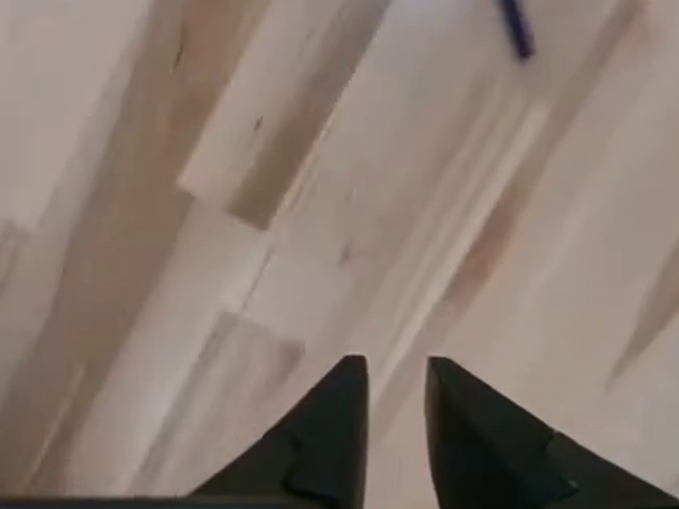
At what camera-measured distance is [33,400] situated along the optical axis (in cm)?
26.8

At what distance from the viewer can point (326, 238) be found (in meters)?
0.270

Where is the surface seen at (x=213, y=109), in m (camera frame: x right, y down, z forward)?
(-0.054, -0.062, 0.256)

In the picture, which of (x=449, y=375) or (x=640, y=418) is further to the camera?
(x=640, y=418)

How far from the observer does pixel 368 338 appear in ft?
0.920

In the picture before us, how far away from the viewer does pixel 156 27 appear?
24.8cm

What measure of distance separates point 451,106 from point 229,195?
108 mm

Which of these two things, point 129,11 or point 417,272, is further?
point 417,272

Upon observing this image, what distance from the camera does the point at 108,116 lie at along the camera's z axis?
0.252 meters

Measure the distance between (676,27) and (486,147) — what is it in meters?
0.106

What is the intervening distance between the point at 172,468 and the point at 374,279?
0.446ft

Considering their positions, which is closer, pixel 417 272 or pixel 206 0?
pixel 206 0

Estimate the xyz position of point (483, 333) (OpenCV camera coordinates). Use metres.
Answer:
(0.072, 0.039, 0.286)

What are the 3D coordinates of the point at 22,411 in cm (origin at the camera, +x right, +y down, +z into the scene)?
(-14.8, 7.3, 26.8)

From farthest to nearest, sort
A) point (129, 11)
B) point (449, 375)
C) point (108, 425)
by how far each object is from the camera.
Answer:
1. point (108, 425)
2. point (129, 11)
3. point (449, 375)

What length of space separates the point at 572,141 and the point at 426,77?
3.05 inches

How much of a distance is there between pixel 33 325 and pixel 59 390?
3.3 centimetres

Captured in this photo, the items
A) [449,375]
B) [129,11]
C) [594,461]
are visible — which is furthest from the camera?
[129,11]

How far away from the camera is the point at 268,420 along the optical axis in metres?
0.282

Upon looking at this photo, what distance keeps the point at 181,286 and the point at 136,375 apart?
48 mm

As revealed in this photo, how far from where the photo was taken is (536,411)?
0.974ft

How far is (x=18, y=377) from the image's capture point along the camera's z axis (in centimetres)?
26.5

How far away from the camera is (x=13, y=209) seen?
0.832 ft
